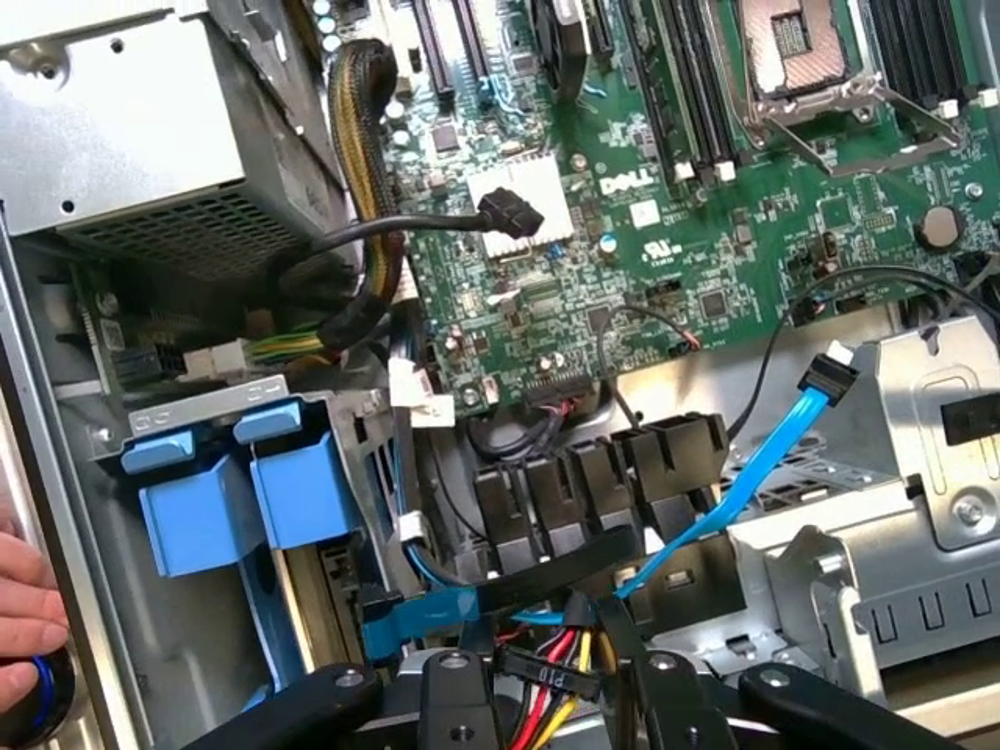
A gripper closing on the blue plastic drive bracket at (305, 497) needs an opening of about 24 mm.
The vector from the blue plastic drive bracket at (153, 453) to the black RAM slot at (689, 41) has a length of 303 mm.
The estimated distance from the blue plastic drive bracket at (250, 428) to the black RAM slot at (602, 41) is 258 mm.
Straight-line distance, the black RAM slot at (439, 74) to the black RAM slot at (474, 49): 21 mm.
